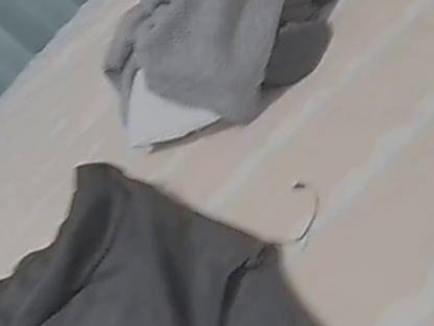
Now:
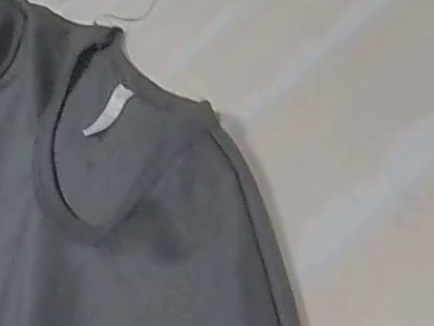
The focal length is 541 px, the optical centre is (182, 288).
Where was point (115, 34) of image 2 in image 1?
[269, 252]
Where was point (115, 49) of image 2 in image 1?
[273, 275]
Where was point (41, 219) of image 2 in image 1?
out of view
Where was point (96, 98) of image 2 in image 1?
out of view
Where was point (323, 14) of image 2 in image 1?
out of view
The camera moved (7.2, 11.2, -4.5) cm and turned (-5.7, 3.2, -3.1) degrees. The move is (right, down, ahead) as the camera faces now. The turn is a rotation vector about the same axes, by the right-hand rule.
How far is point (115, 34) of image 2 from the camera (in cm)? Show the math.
In image 1: (269, 252)
Lens distortion: too large to triangulate
Estimated depth ~ 31.6 cm
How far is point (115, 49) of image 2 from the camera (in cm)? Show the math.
In image 1: (273, 275)
Lens distortion: too large to triangulate
Estimated depth ~ 30.2 cm
